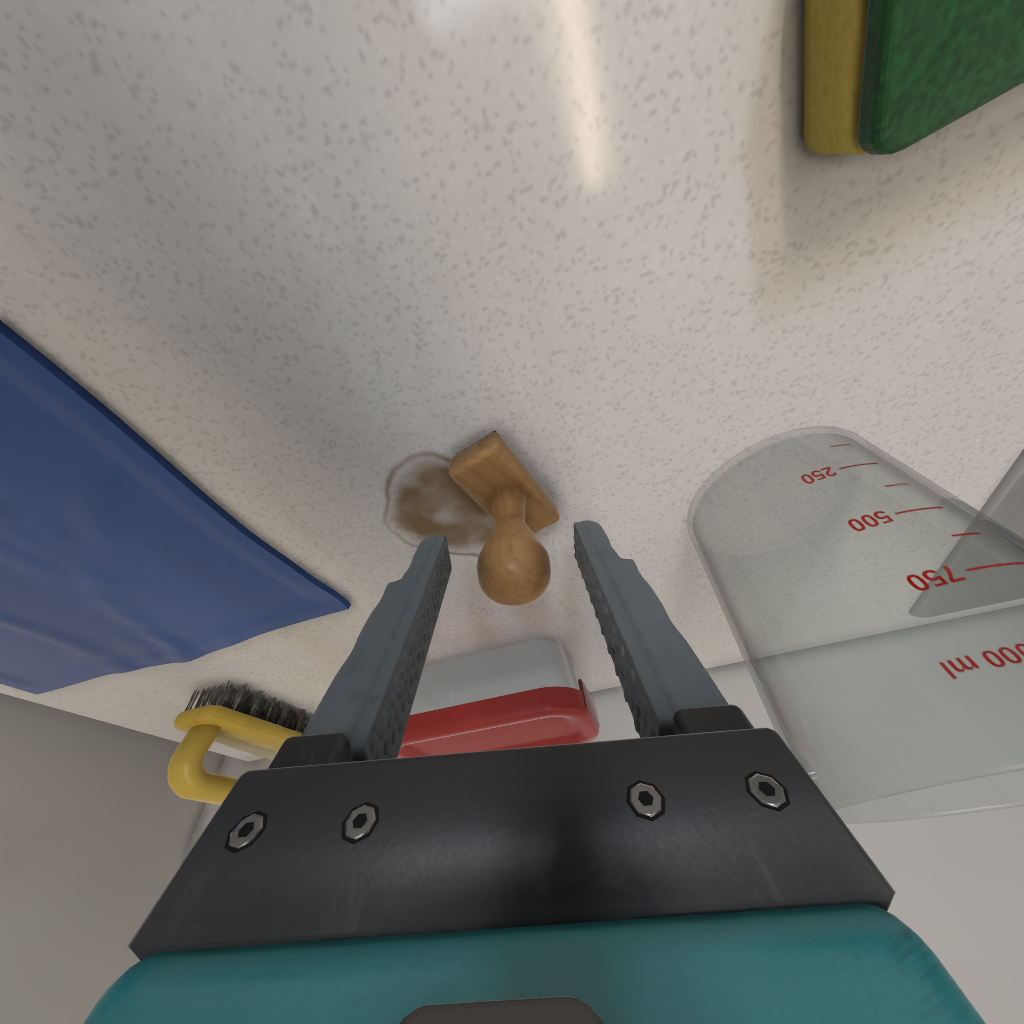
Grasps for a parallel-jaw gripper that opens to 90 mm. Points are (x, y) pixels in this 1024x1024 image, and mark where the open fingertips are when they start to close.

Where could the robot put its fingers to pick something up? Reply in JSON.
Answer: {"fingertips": [[469, 563], [563, 516]]}

